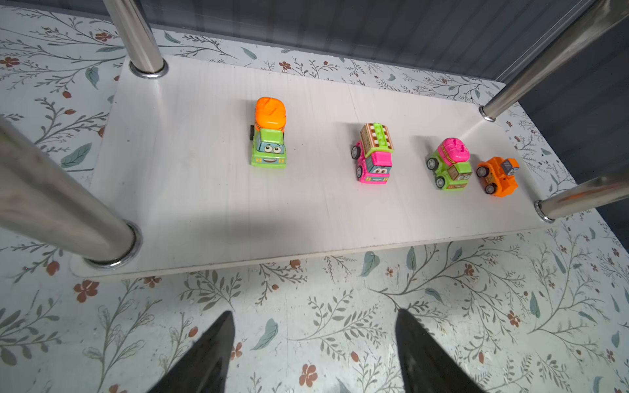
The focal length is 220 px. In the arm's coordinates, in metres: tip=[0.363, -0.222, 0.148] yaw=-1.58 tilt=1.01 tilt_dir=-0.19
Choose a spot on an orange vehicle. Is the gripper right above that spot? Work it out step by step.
Orange vehicle: pixel (496, 171)
Where the gripper would land: (274, 328)
Error right in the image: about 0.243 m
Error up in the image: about 0.151 m
Image right, in the arm's axes = (cos(yaw), sin(yaw)) = (cos(-1.58), sin(-1.58)) = (-0.009, -1.000)
Image up, in the arm's axes = (-sin(yaw), cos(yaw)) = (1.000, -0.009)
Move = error right * image right + error up * image up = 0.243 * (-0.009, -1.000) + 0.151 * (1.000, -0.009) = (0.149, -0.244) m
New position = tip + move = (0.363, -0.222) + (0.149, -0.244) = (0.512, -0.466) m
Length of the move = sqrt(0.149^2 + (-0.244)^2) = 0.286 m
Lined up (within 0.02 m)? 0.286 >= 0.02, so no
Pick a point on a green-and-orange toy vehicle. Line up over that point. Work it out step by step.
Green-and-orange toy vehicle: pixel (267, 131)
Where the gripper would land: (274, 328)
Error right in the image: about -0.028 m
Error up in the image: about 0.129 m
Image right, in the arm's axes = (cos(yaw), sin(yaw)) = (cos(-1.58), sin(-1.58)) = (-0.009, -1.000)
Image up, in the arm's axes = (-sin(yaw), cos(yaw)) = (1.000, -0.009)
Move = error right * image right + error up * image up = -0.028 * (-0.009, -1.000) + 0.129 * (1.000, -0.009) = (0.129, 0.027) m
New position = tip + move = (0.363, -0.222) + (0.129, 0.027) = (0.492, -0.195) m
Length of the move = sqrt(0.129^2 + 0.027^2) = 0.132 m
Already lined up (within 0.02 m)? 0.132 >= 0.02, so no
